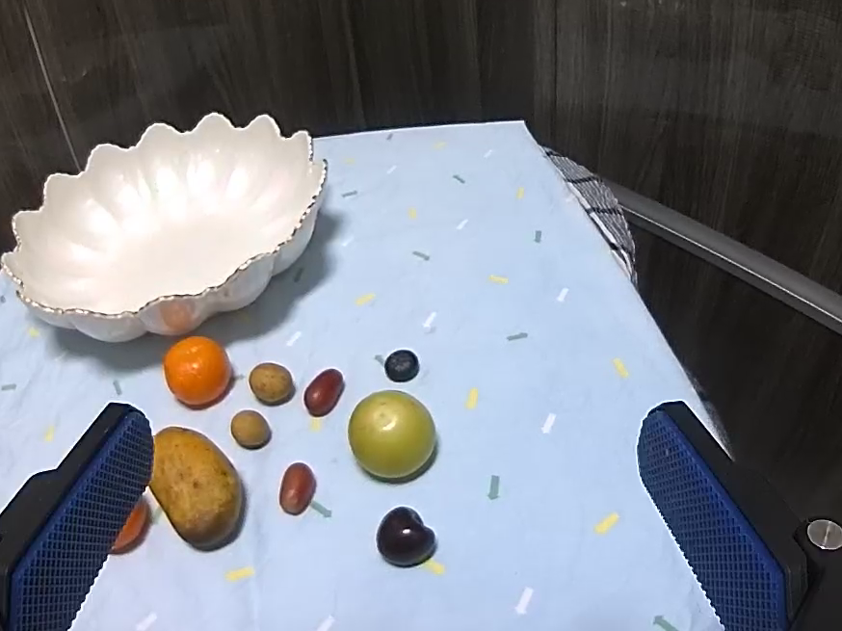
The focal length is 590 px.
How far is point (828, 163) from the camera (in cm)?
38.3
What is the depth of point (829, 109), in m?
0.363
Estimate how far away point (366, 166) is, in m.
0.590
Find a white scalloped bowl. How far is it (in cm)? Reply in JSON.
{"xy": [169, 233], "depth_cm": 52.3}
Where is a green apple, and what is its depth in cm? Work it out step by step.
Location: (393, 437)
Edge pixels: (348, 434), (435, 434)
Size in pixels = 435 − 348 = 87 px
Physical size ≈ 4.6 cm
Depth = focal length × physical size / size in pixels = 590 × 4.6 / 87 = 31.2 cm
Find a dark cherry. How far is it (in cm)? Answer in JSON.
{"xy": [404, 538], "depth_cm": 26.0}
